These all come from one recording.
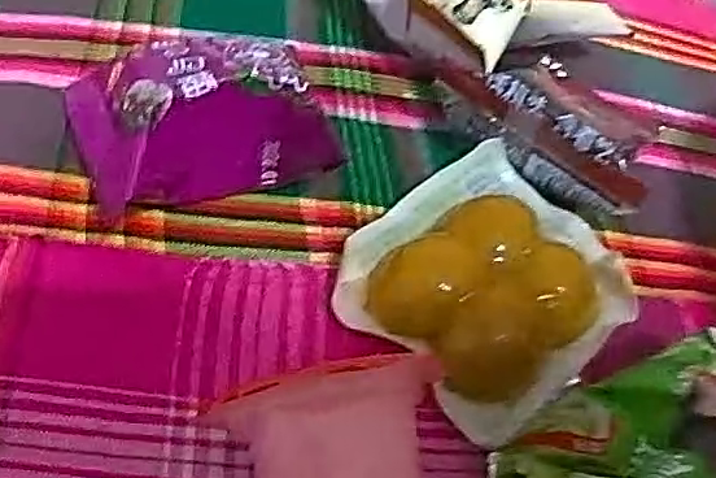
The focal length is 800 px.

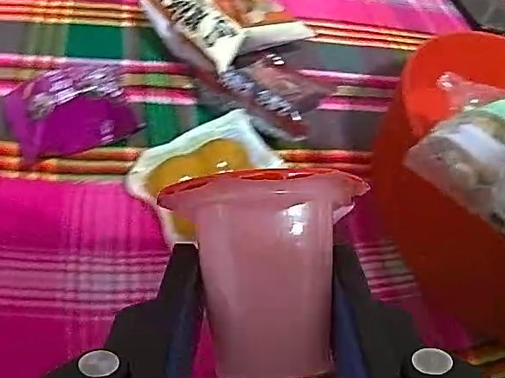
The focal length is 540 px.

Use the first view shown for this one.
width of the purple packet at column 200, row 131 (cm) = 4
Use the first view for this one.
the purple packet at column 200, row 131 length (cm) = 6
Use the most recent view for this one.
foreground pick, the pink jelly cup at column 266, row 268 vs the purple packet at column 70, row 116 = pink jelly cup
